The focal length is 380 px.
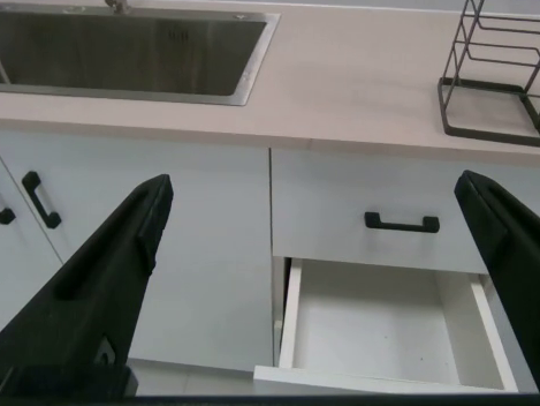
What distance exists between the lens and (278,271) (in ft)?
2.071

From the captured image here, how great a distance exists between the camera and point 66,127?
47.7 cm

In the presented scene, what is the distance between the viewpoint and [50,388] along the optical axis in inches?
2.65

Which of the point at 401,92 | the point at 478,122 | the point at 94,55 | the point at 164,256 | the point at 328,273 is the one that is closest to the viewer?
the point at 478,122

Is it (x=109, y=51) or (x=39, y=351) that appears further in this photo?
(x=109, y=51)

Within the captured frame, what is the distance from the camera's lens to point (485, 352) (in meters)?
0.548

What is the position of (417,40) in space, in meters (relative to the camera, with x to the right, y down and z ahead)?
(0.280, -0.307, 0.706)

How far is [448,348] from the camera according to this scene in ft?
2.179

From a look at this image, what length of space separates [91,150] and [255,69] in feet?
0.862

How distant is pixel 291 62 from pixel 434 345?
558 mm

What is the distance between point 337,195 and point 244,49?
473 millimetres

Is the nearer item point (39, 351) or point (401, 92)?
point (39, 351)

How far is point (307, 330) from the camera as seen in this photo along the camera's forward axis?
2.284 ft

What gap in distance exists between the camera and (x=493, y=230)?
0.356 feet

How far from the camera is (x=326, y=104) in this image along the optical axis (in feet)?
1.661

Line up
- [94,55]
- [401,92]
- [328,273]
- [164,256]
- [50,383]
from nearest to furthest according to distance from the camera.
1. [50,383]
2. [401,92]
3. [164,256]
4. [328,273]
5. [94,55]

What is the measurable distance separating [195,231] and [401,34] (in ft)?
1.812

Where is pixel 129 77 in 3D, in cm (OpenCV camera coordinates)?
(-33.0, -29.4, 91.2)

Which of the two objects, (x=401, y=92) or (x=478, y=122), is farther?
(x=401, y=92)

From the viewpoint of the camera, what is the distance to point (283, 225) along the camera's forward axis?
0.558 m

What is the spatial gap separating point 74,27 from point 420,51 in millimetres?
735

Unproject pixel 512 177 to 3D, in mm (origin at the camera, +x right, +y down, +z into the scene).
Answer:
(305, -33, 457)

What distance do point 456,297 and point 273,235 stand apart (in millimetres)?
361
